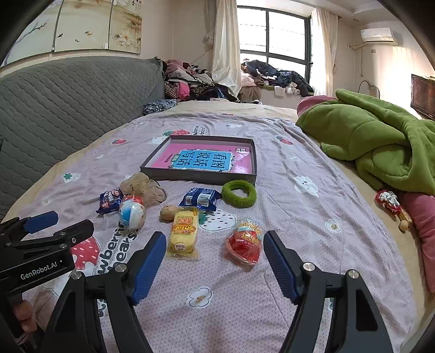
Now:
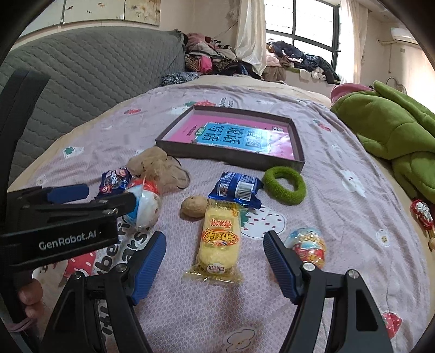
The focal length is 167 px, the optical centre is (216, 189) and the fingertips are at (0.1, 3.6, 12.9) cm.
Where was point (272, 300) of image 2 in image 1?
[223, 270]
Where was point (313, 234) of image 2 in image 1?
[249, 222]
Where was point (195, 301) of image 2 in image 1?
[168, 270]
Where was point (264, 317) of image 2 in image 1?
[217, 281]
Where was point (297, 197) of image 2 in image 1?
[246, 201]
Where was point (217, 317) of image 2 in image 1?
[183, 281]
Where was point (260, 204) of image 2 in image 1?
[216, 208]
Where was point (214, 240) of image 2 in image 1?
[180, 229]
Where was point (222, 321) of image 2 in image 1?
[187, 284]
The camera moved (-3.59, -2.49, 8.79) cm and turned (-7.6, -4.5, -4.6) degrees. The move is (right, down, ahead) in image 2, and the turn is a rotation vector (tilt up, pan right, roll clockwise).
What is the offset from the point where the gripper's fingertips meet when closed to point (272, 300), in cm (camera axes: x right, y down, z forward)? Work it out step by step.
In image 1: (223, 270)
Lens distortion: too large to triangulate
Depth by eye ~ 12.7 cm
Right of the camera ~ 5.4 cm
Down from the camera ~ 10.6 cm
From the fingertips = (right, down, depth) - fingertips = (5.4, 10.6, 12.7) - (0.1, 3.6, 12.9) = (5.3, 7.0, -0.2) cm
Between the fingers? no
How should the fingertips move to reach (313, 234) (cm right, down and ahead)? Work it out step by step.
In image 1: (249, 222)
Lens distortion: too large to triangulate
Depth by eye ~ 14.2 cm
Right of the camera ~ 9.7 cm
Down from the camera ~ 4.5 cm
From the fingertips = (right, down, depth) - fingertips = (9.7, 4.5, 14.2) - (0.1, 3.6, 12.9) = (9.6, 0.9, 1.3) cm
Between the fingers? no
